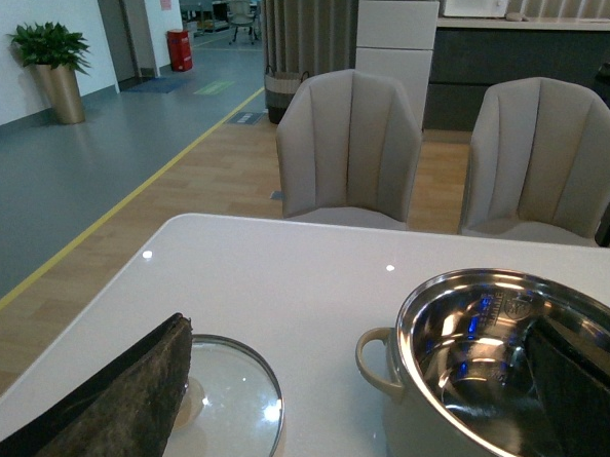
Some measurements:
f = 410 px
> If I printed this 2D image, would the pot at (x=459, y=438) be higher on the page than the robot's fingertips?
no
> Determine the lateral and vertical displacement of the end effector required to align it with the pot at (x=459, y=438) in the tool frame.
right 0.097 meters, then down 0.210 meters
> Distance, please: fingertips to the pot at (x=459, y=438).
0.258 meters
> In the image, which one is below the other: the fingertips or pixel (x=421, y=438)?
pixel (x=421, y=438)
